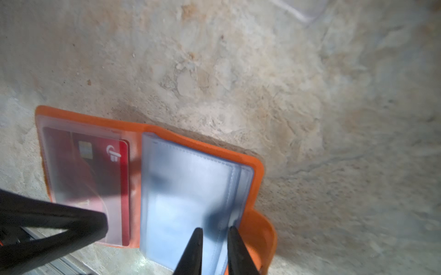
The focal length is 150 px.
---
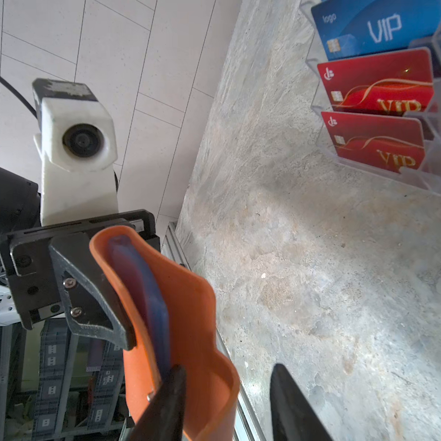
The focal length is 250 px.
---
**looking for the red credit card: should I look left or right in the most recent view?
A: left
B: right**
B

